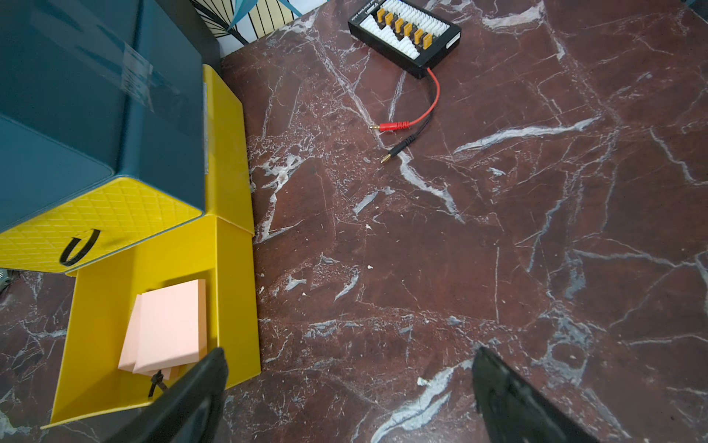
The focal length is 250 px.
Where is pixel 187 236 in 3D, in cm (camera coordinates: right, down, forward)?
(-20.9, 2.2, 32.4)

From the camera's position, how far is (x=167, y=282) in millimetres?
312

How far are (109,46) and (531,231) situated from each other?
14.51 inches

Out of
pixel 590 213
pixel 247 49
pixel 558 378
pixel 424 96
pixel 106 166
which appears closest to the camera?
pixel 106 166

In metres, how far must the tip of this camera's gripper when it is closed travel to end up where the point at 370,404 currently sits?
0.158

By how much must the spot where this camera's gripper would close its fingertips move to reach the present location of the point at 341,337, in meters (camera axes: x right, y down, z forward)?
(-0.007, 0.057, 0.145)

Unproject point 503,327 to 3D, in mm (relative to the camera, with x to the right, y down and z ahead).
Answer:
(130, 85, 207)

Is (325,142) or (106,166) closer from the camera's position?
(106,166)

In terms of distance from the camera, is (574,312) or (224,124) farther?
(224,124)

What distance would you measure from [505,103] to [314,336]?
30.4cm

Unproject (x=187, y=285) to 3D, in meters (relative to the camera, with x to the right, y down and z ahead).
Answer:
(-0.177, 0.069, 0.274)

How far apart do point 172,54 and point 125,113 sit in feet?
0.351

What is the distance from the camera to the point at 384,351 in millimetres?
226

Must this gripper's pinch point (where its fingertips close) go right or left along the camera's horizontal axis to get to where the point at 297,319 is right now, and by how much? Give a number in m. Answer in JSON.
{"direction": "left", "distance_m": 0.052}

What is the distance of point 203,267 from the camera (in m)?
0.304

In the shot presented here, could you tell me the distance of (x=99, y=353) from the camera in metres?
0.273

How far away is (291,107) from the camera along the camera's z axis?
0.354 meters

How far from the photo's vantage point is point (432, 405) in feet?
0.670

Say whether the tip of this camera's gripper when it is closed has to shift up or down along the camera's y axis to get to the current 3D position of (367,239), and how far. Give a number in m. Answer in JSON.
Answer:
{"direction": "up", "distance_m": 0.030}

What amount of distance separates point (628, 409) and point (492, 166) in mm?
196

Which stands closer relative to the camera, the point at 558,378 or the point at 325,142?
the point at 558,378

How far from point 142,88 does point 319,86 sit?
212 mm

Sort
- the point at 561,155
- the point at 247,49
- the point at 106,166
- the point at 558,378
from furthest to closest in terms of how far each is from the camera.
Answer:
the point at 247,49 → the point at 561,155 → the point at 558,378 → the point at 106,166

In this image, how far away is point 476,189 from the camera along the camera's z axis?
0.815 feet

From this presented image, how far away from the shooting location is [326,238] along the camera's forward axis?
0.277 meters

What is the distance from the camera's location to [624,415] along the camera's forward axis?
17.3 centimetres

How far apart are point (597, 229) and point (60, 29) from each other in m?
0.413
